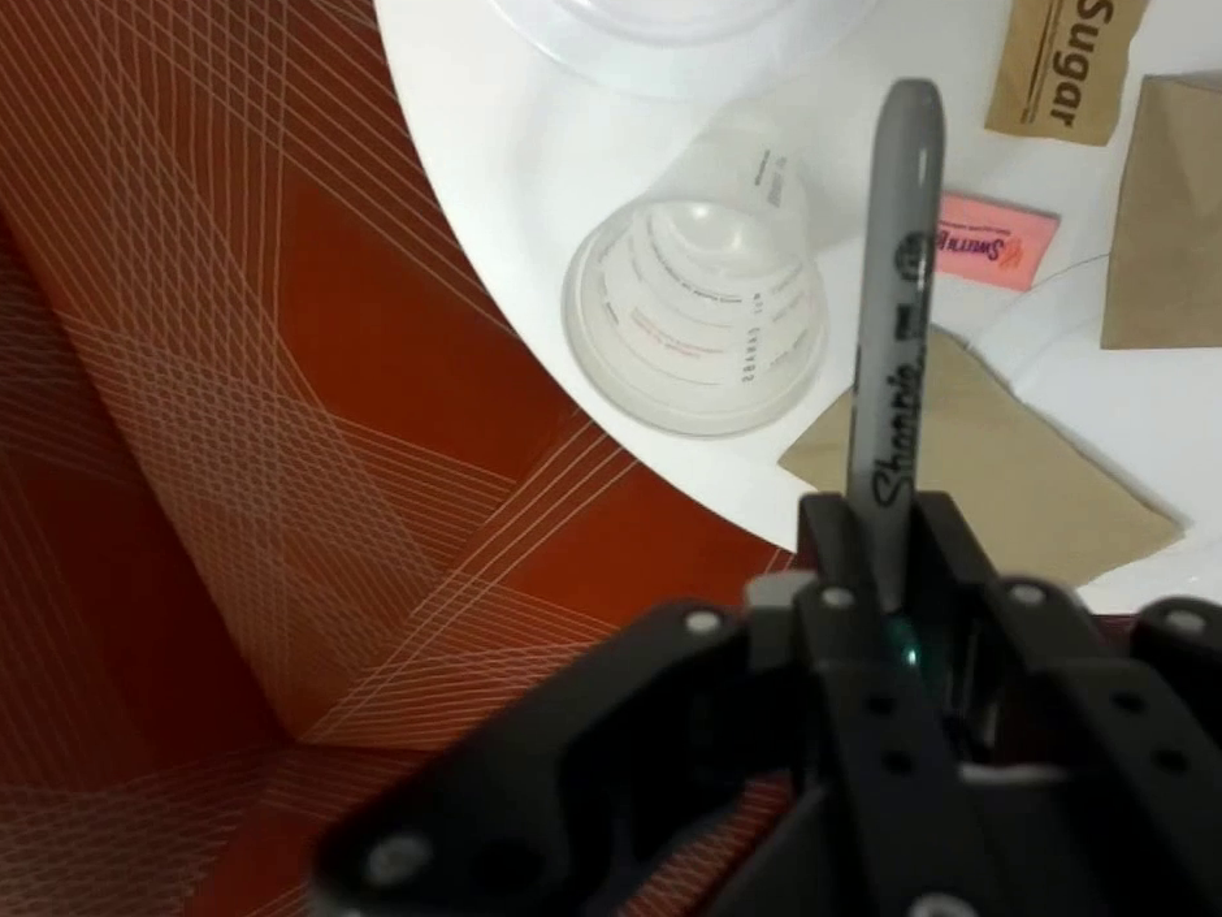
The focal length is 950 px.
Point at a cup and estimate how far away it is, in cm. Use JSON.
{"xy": [696, 294], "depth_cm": 41.4}
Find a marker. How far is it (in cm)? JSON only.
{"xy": [904, 210], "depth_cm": 14.5}
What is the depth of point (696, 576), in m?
0.95
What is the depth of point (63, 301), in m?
0.88
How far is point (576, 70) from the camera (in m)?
0.39
